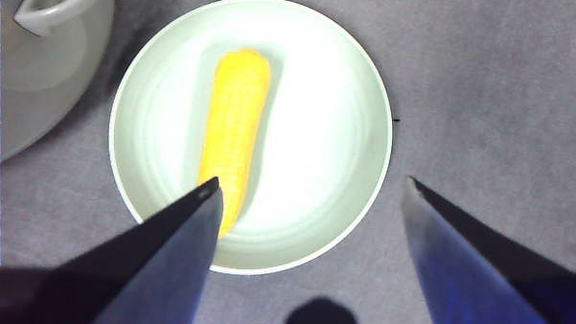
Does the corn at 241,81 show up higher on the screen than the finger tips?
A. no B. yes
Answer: B.
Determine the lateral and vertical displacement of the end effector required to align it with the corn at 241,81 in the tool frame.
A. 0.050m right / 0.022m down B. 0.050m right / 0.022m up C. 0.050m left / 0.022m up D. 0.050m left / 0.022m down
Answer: D.
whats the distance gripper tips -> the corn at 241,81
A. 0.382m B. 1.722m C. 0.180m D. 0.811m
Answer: C.
